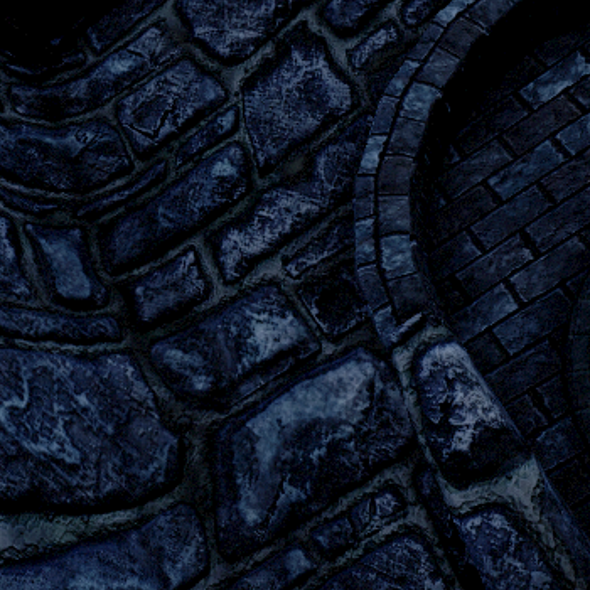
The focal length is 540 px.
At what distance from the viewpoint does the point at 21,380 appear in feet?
8.10

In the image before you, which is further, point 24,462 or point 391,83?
point 391,83

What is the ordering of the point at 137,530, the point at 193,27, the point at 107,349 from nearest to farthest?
1. the point at 137,530
2. the point at 107,349
3. the point at 193,27

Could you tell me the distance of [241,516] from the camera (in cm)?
285

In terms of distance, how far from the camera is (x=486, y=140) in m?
3.18

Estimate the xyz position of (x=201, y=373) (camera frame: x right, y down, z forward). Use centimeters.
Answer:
(-51, 41, 310)

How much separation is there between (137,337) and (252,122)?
1.45 m

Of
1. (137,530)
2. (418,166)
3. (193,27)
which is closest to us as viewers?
(137,530)

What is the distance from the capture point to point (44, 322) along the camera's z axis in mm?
2781

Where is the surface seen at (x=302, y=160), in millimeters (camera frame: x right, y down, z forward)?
(48, -797, 3087)

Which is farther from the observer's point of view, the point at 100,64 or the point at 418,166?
the point at 100,64

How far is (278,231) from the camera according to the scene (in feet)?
10.1

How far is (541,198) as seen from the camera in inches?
119

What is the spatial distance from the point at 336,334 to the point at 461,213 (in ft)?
3.62

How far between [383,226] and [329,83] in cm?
101

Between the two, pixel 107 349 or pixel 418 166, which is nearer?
pixel 418 166

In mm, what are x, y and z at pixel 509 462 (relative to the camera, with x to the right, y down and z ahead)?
(888, 673, 2265)

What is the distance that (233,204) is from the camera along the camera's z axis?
3.22m

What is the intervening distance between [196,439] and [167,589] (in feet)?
2.19

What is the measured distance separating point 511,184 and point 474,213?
276 millimetres

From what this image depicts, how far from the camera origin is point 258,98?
327cm

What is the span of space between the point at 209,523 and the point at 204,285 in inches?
48.4

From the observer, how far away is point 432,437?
2.37 m
